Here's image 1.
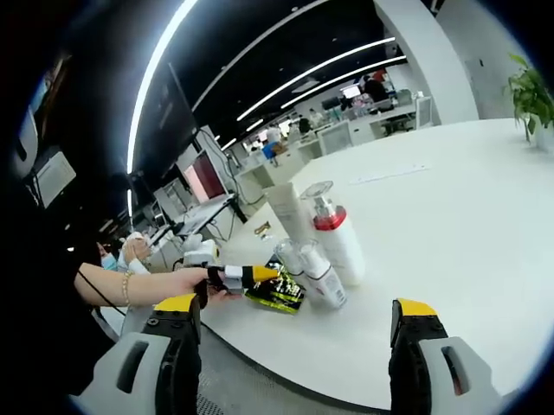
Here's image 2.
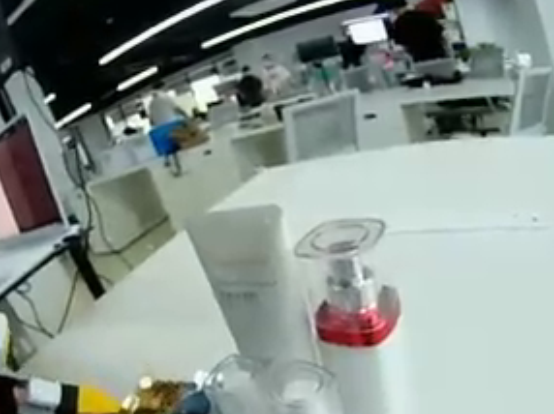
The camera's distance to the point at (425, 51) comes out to 154 in.
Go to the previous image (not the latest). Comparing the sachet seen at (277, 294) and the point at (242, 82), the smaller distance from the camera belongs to the sachet seen at (277, 294).
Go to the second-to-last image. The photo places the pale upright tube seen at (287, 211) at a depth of 9 in.
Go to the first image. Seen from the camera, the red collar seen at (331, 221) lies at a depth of 8 in.
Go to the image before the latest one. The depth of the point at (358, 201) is 19 in.
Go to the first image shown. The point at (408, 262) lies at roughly 9 in from the camera.
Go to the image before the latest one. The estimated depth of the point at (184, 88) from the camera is 92 in.
